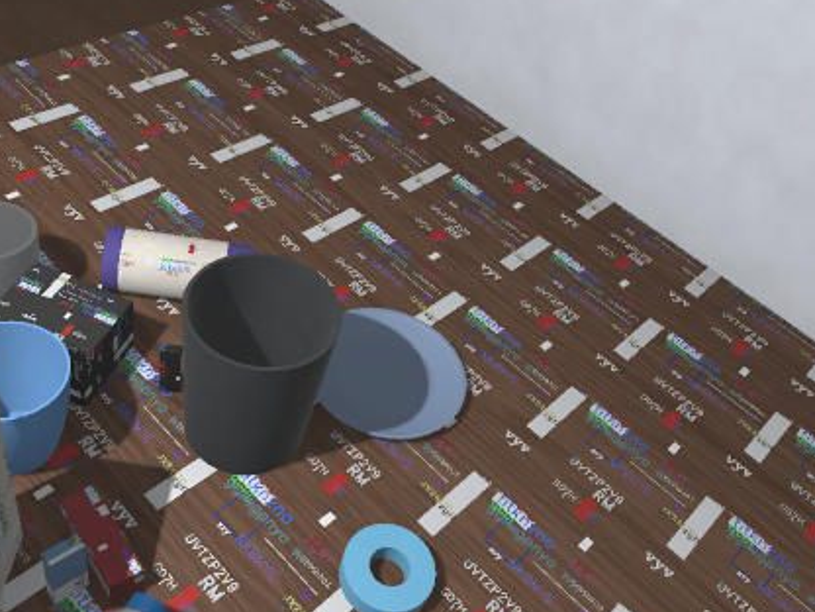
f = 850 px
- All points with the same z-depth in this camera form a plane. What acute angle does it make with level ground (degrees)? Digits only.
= 46
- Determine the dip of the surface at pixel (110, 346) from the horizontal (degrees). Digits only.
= 89
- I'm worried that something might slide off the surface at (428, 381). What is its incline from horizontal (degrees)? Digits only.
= 3
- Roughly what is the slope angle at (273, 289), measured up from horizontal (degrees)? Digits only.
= 87
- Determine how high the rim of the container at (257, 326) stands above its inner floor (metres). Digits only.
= 0.145
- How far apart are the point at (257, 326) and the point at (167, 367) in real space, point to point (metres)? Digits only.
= 0.083
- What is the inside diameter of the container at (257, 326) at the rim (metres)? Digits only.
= 0.111
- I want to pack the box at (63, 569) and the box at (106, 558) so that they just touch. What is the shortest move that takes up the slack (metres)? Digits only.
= 0.006
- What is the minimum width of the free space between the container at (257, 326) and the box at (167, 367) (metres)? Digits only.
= 0.010
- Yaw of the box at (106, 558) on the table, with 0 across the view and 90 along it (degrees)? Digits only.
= 51
